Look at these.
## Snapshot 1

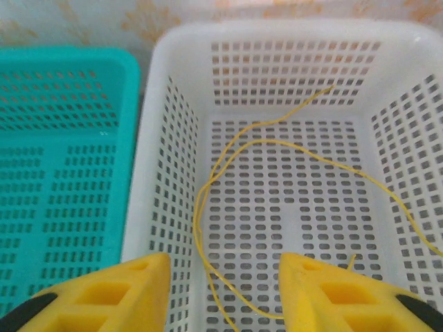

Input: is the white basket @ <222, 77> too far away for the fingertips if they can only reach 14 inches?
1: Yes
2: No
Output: 2: No
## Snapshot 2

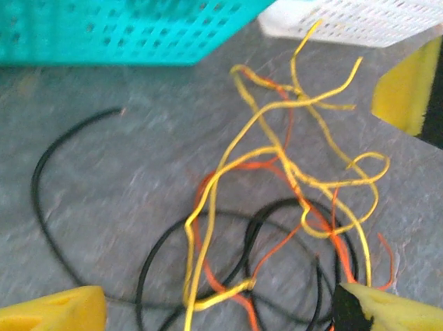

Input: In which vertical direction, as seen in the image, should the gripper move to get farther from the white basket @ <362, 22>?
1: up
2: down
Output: 2: down
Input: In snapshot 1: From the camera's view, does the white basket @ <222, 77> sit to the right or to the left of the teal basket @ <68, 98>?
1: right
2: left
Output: 1: right
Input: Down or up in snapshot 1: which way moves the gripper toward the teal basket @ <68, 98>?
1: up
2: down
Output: 1: up
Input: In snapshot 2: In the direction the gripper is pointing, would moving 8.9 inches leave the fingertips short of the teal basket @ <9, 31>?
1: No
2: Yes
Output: 1: No
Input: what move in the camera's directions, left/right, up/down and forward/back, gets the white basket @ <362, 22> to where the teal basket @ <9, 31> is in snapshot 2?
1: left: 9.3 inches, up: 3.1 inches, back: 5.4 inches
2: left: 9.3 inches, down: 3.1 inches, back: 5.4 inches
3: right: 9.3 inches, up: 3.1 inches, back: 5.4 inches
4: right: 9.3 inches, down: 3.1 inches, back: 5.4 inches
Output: 2: left: 9.3 inches, down: 3.1 inches, back: 5.4 inches
